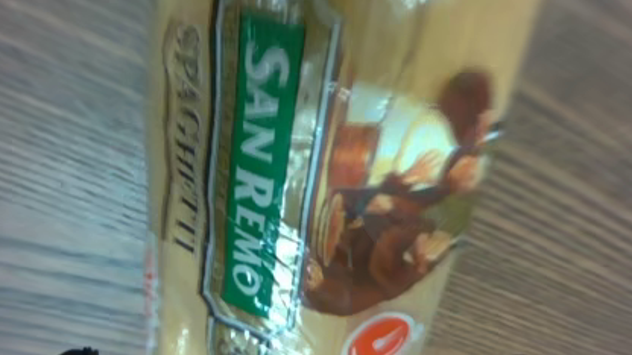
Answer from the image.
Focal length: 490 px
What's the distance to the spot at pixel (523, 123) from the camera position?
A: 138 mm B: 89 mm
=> A
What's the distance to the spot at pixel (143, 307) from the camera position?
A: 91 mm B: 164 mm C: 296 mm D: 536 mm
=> B
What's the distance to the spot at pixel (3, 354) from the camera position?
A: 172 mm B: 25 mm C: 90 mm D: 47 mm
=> A
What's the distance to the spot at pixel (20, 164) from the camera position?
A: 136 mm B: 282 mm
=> A
